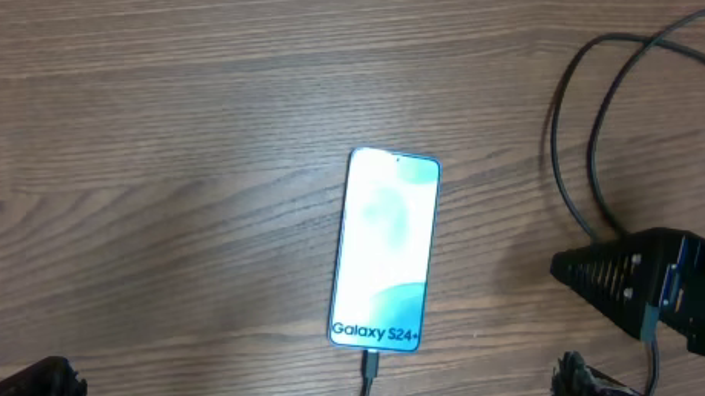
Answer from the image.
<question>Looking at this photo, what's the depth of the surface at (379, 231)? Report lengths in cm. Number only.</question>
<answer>40.1</answer>
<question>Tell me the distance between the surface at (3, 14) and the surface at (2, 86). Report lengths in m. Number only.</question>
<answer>0.055</answer>
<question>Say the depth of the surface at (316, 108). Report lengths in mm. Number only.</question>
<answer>405</answer>
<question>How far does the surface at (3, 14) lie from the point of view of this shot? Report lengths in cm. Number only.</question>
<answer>35.9</answer>
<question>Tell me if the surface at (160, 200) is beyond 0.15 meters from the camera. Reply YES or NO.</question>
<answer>YES.</answer>
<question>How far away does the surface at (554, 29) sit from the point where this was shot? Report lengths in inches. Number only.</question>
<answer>17.8</answer>
